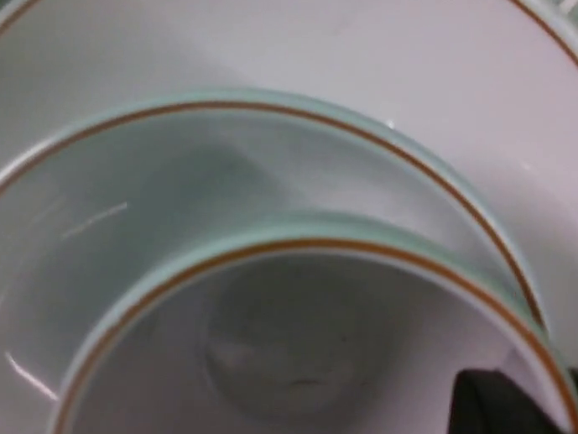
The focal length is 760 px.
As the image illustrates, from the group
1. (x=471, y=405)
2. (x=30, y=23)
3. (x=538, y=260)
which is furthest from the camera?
(x=538, y=260)

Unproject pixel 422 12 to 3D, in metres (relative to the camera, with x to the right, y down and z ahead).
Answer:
(0.029, -0.045, 0.171)

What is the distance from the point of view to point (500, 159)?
18.1 centimetres

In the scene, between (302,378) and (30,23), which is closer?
(30,23)

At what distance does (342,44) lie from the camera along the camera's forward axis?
174mm

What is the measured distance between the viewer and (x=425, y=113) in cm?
17.9

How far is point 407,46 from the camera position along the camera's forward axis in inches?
6.85

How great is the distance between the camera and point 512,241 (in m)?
0.18

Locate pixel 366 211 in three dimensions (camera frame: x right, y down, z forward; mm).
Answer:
(19, -1, 185)

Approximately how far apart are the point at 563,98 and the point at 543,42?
1.4cm

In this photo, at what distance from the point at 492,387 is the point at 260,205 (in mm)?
91

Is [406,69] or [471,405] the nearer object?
[471,405]

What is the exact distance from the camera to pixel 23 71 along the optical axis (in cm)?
16.7

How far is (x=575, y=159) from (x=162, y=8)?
0.10 metres

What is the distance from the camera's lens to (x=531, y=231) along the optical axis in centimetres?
18.5

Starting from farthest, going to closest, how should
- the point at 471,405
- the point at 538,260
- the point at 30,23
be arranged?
the point at 538,260 > the point at 30,23 > the point at 471,405

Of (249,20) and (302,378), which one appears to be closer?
(249,20)

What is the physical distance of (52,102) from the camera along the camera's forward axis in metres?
0.17

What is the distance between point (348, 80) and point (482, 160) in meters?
0.04

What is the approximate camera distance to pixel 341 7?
0.558ft

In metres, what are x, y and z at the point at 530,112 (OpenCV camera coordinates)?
(0.055, -0.024, 0.178)

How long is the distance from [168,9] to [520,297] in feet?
0.34
